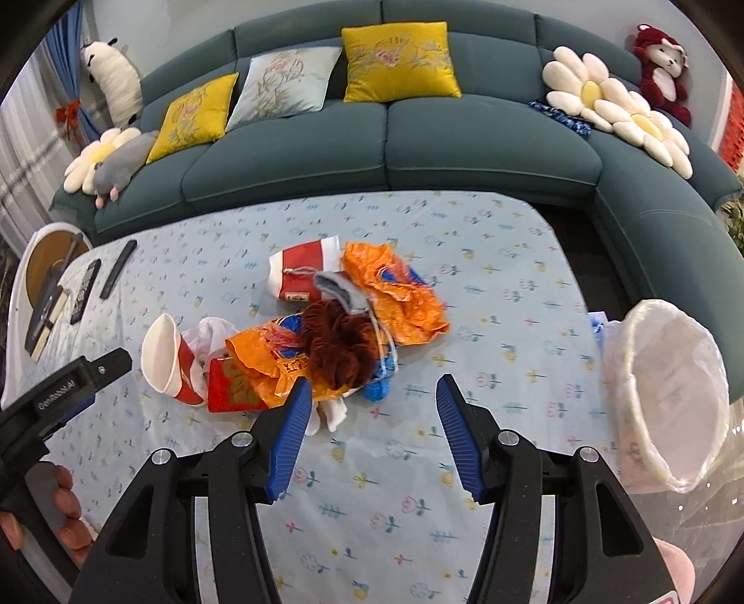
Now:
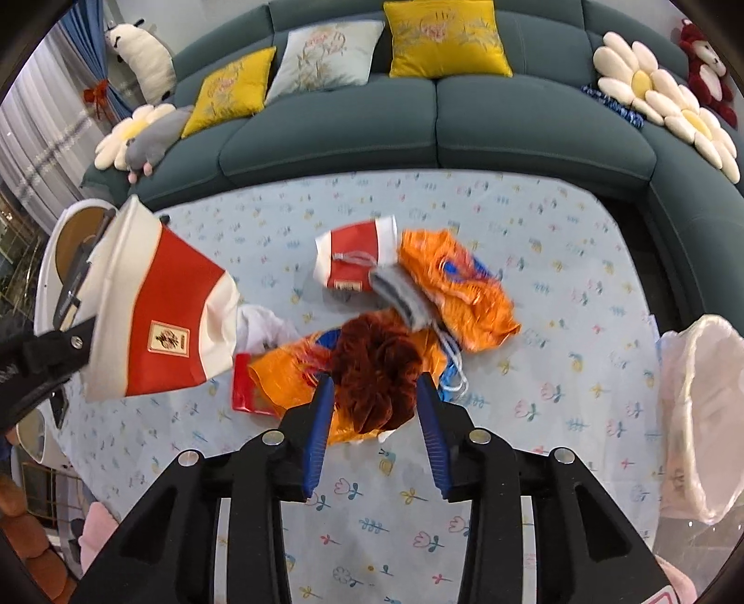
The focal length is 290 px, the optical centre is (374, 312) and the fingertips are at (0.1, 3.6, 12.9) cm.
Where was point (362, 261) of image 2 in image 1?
[308, 272]
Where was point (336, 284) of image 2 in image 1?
[287, 295]
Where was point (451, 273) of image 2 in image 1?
[388, 279]
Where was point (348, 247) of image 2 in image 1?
[297, 263]
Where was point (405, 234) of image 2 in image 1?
[348, 245]
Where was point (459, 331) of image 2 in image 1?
[390, 326]
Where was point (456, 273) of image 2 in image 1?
[392, 280]
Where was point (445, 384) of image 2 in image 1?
[382, 375]
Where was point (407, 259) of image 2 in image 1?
[348, 265]
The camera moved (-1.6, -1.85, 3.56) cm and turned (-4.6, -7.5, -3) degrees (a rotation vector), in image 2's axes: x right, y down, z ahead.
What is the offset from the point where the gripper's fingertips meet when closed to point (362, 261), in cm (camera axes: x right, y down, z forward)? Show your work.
Match in image 1: (308, 272)
Lens distortion: too large to triangulate
Depth ≈ 27.4 cm
Right of the camera = (x - centre x) * depth / focal length = (362 - 374) * 27.4 / 290 = -1.1 cm
Down from the camera = (y - centre y) * depth / focal length = (261 - 312) * 27.4 / 290 = -4.8 cm
From the fingertips = (right, down, depth) - fingertips = (-1.1, -4.8, 27.4) - (0.1, 3.6, 12.9) = (-1.2, -8.4, 14.5) cm
Would the fingertips close on that exact spot? no
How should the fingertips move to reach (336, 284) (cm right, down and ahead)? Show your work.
Match in image 1: (287, 295)
Lens distortion: too large to triangulate
Depth ≈ 27.5 cm
Right of the camera = (x - centre x) * depth / focal length = (336 - 374) * 27.5 / 290 = -3.6 cm
Down from the camera = (y - centre y) * depth / focal length = (284 - 312) * 27.5 / 290 = -2.7 cm
From the fingertips = (right, down, depth) - fingertips = (-3.6, -2.7, 27.5) - (0.1, 3.6, 12.9) = (-3.7, -6.3, 14.6) cm
Would the fingertips close on that exact spot? no
